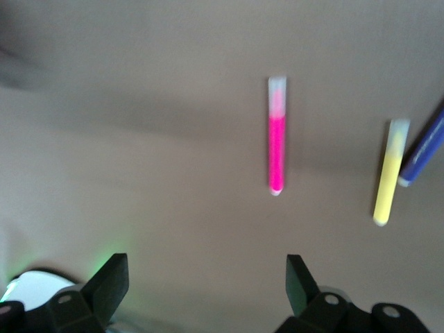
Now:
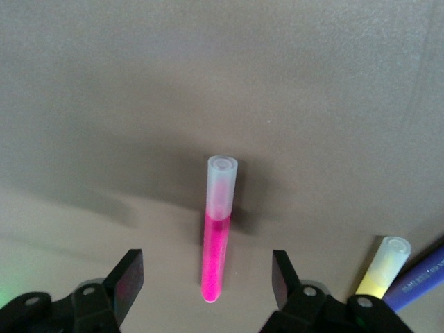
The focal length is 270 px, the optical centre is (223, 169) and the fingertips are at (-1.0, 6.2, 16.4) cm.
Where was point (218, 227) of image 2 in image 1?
[278, 125]
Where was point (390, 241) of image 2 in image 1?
[395, 123]
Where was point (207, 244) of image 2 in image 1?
[272, 141]
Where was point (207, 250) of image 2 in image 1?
[272, 146]
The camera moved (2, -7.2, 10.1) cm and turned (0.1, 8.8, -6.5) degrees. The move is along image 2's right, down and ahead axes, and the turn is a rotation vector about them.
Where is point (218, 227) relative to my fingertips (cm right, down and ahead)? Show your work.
Match in image 1: (278, 125)
Lens distortion: small
Corrected for the turn = (278, 125) rotated by (-0.1, -8.8, 6.5) degrees = (240, 130)
Disparity in y = 130 − 227 = -97 px
Pixels from centre = 130 − 169 = -39 px
Depth = (focal length × move down − pixels from centre × move ahead) ÷ disparity = (270 × (-7.2) − (-39) × 10.1) ÷ (-97) = (-1944 − (-393.9)) ÷ (-97) = -1550.1 ÷ (-97) = 16.0 cm
Right of the camera = (x − centre x) × depth ÷ focal length = (218 − 223) × 16.0 ÷ 270 = -0.3 cm
Down from the camera = (y − centre y) × depth ÷ focal length = (227 − 169) × 16.0 ÷ 270 = 3.4 cm
From the fingertips = (right, down, depth) − fingertips = (-0.3, 3.4, 16.0) − (-1.0, 6.2, 16.4) = (0.7, -2.8, -0.4) cm
Between the fingers? no
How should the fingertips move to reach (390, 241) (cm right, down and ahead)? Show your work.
Match in image 1: (395, 123)
Lens distortion: small
Corrected for the turn = (395, 123) rotated by (-0.1, -8.8, 6.5) degrees = (345, 143)
Disparity in y = 143 − 241 = -98 px
Pixels from centre = 143 − 169 = -26 px
Depth = (focal length × move down − pixels from centre × move ahead) ÷ disparity = (270 × (-7.2) − (-26) × 10.1) ÷ (-98) = (-1944 − (-262.6)) ÷ (-98) = -1681.4 ÷ (-98) = 17.2 cm
Right of the camera = (x − centre x) × depth ÷ focal length = (390 − 223) × 17.2 ÷ 270 = 10.6 cm
Down from the camera = (y − centre y) × depth ÷ focal length = (241 − 169) × 17.2 ÷ 270 = 4.6 cm
From the fingertips = (right, down, depth) − fingertips = (10.6, 4.6, 17.2) − (-1.0, 6.2, 16.4) = (11.6, -1.6, 0.8) cm
Between the fingers? no
